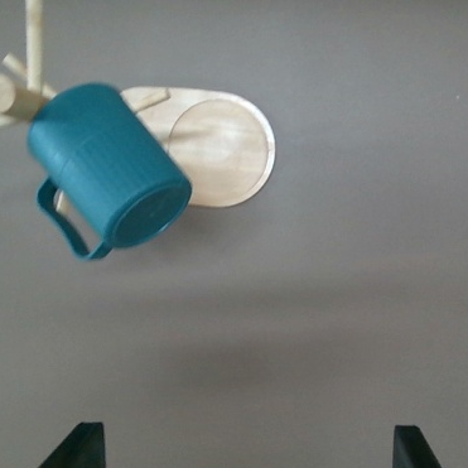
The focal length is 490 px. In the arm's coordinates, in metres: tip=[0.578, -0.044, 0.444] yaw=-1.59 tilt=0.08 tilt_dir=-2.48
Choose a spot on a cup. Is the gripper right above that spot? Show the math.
Cup: pixel (107, 169)
Where the gripper would land: (256, 245)
Offset right in the picture ≈ -0.095 m
Offset up in the picture ≈ 0.091 m
Picture right, in the arm's axes = (cos(yaw), sin(yaw)) = (cos(-1.59), sin(-1.59)) = (-0.019, -1.000)
Picture up, in the arm's axes = (-sin(yaw), cos(yaw)) = (1.000, -0.019)
Move = offset right × picture right + offset up × picture up = -0.095 × (-0.019, -1.000) + 0.091 × (1.000, -0.019) = (0.093, 0.093) m
Goal = tip + move = (0.578, -0.044) + (0.093, 0.093) = (0.671, 0.049) m
Length of the move = √(0.093² + 0.093²) = 0.132 m
Lined up (within 0.02 m)? 0.132 ≥ 0.02, so no
